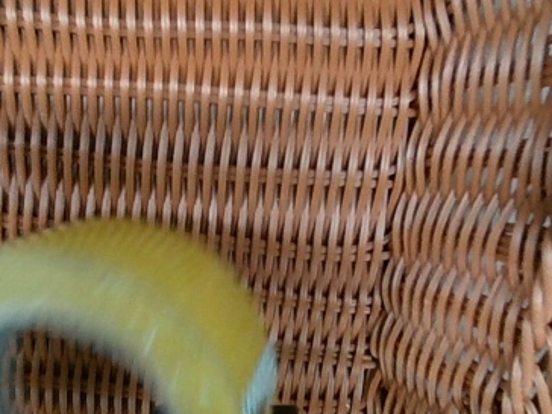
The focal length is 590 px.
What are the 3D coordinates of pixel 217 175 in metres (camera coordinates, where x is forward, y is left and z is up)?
(0.196, 0.020, 0.010)

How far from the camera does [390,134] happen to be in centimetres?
19.1

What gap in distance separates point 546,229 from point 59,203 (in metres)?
0.148

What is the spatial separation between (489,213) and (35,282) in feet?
0.384

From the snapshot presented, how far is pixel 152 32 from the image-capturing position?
0.183m

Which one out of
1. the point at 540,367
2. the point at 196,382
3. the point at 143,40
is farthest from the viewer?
the point at 143,40

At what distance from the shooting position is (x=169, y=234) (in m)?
0.186

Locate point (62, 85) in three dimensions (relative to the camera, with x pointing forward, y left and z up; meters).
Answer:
(0.187, 0.068, 0.039)

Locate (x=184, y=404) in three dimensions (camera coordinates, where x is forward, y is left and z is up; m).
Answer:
(0.123, 0.020, -0.042)

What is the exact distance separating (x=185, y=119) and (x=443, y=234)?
0.289ft

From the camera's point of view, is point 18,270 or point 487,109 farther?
point 487,109

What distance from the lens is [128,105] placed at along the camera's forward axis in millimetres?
188

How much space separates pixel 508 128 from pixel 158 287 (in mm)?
99

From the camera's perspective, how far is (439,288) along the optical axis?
178mm

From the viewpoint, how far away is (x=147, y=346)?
12.1 centimetres

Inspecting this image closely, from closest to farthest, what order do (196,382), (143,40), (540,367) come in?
(196,382)
(540,367)
(143,40)

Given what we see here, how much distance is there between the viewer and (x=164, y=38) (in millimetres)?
184

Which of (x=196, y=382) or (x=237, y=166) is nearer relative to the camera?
(x=196, y=382)

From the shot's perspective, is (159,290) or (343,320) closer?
(159,290)

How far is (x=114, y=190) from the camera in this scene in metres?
0.195

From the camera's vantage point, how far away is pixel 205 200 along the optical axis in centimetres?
19.5

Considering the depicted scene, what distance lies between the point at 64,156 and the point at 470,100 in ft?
0.421
